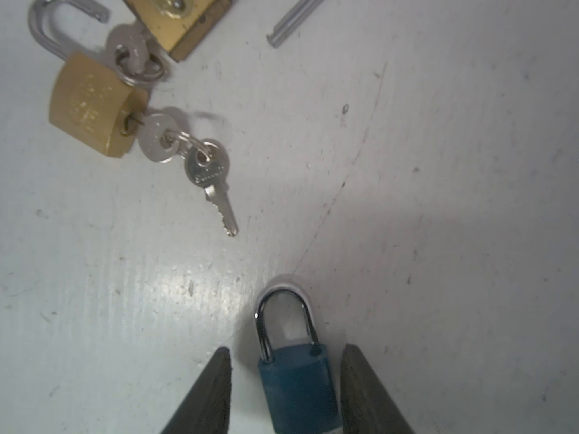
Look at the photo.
If this photo were rotated 90 degrees clockwise, would the key seen at (205, 170) end up below or above the blue padlock?
=> Above
Compared with the blue padlock, does the key seen at (205, 170) have more room between it and the photo's top edge?
=> No
After swapping the key seen at (205, 170) with the blue padlock, is the blue padlock on the right or left side of the key seen at (205, 170), as seen by the camera?
=> Left
